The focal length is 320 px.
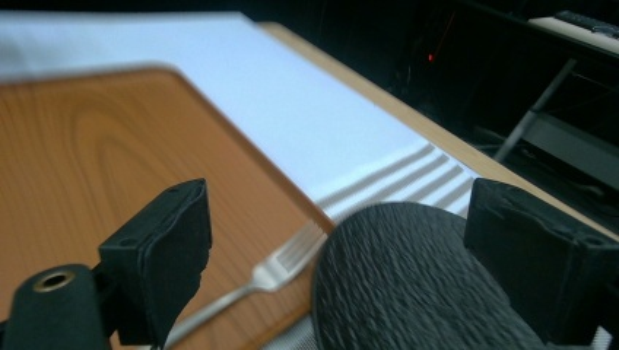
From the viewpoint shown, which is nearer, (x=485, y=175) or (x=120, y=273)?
(x=120, y=273)

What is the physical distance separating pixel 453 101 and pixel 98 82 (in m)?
1.82

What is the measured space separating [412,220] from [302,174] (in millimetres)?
121

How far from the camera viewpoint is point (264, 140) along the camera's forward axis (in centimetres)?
36.9

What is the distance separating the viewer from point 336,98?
0.49 meters

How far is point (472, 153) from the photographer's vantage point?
46.3cm

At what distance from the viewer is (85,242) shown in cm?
22.8

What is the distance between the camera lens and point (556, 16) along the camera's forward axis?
3.821 ft

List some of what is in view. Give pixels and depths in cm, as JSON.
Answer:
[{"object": "fork", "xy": [282, 267], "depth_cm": 24.1}, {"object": "plate", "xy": [416, 285], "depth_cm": 24.6}]

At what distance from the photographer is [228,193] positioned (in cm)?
29.2

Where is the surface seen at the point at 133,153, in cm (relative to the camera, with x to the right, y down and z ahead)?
(-16.8, -2.0, 30.4)

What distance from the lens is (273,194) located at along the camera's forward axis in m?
0.30

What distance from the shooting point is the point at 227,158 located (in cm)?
32.6

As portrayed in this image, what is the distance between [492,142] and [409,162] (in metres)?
1.58

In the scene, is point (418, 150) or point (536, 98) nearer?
point (418, 150)

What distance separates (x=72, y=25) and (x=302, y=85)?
0.37 meters

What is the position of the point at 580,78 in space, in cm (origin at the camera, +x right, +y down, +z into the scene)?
(117.5, -42.0, 136.4)

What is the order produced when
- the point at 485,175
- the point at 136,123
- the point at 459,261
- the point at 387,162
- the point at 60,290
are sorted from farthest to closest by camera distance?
the point at 485,175, the point at 387,162, the point at 136,123, the point at 459,261, the point at 60,290
